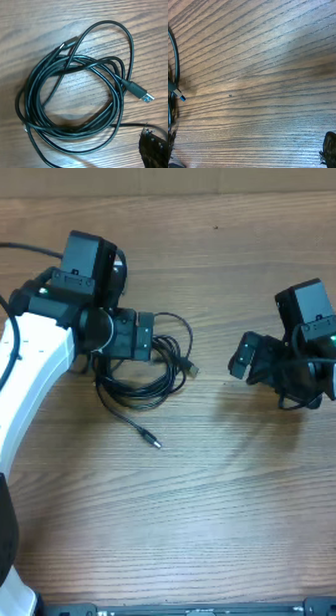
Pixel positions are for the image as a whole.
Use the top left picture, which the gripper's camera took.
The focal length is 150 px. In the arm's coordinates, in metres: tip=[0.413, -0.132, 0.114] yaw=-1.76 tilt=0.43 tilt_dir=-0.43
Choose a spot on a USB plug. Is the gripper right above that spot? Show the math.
USB plug: pixel (142, 93)
Where the gripper would land: (58, 104)
Error right in the picture ≈ 0.117 m
Error up in the picture ≈ 0.017 m
Picture right, in the arm's axes = (cos(yaw), sin(yaw)) = (cos(-1.76), sin(-1.76)) = (-0.188, -0.982)
Picture up, in the arm's axes = (-sin(yaw), cos(yaw)) = (0.982, -0.188)
Move = error right × picture right + error up × picture up = 0.117 × (-0.188, -0.982) + 0.017 × (0.982, -0.188) = (-0.005, -0.118) m
Goal = tip + move = (0.413, -0.132) + (-0.005, -0.118) = (0.408, -0.250) m
Distance to move = √((-0.005)² + (-0.118)²) = 0.118 m
Lined up (within 0.02 m)? 0.118 ≥ 0.02, so no
